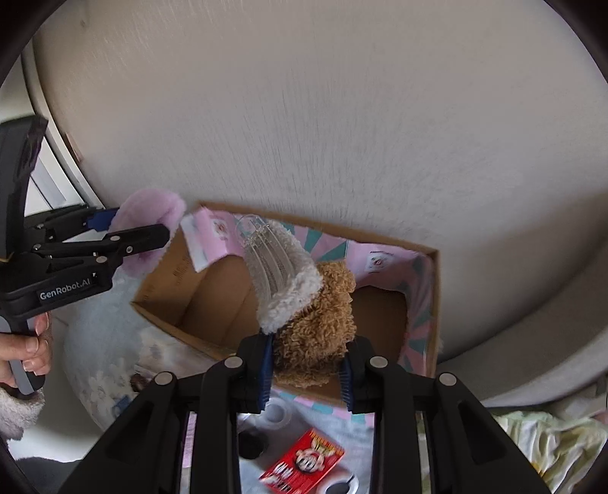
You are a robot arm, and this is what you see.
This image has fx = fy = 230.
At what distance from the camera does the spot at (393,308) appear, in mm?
roughly 286 mm
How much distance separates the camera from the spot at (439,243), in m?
roughly 0.250 m
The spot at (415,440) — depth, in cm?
roughly 4.1 cm
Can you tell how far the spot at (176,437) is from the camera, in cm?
roughly 4.9 cm
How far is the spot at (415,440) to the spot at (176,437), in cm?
roughly 7.0 cm
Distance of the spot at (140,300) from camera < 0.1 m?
no
